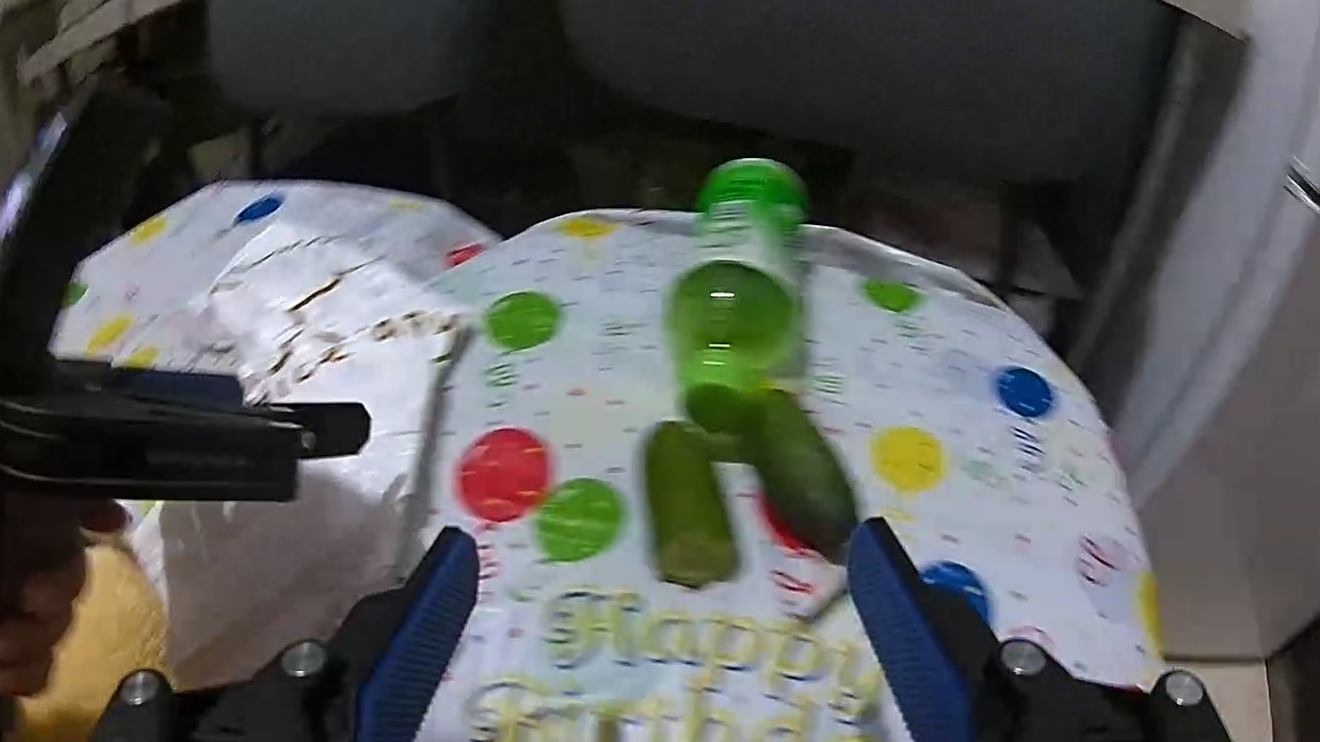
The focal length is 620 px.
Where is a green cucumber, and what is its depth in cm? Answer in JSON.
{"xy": [692, 539], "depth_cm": 20.2}
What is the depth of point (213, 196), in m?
0.50
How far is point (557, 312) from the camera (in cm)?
33.5
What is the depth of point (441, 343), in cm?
28.4
